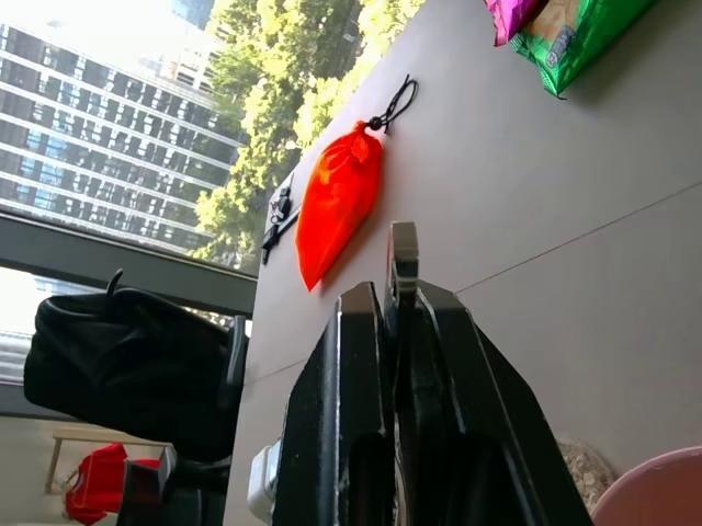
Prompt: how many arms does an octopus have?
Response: an octopus has eight arms.

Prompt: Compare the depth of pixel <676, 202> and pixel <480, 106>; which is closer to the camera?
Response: pixel <676, 202>

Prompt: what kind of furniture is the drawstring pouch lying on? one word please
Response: table

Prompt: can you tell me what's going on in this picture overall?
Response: the view is turned sideways and shows a black gripper over a pale grey tabletop, with a small drawstring pouch, some shiny packaging and part of a pink round container around it. beyond the table there's a dark chair, and big windows look out on trees and a tall building.

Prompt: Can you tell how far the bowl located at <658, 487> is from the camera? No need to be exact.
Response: roughly 15 centimetres

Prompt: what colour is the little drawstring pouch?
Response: it's a bright orange-red.

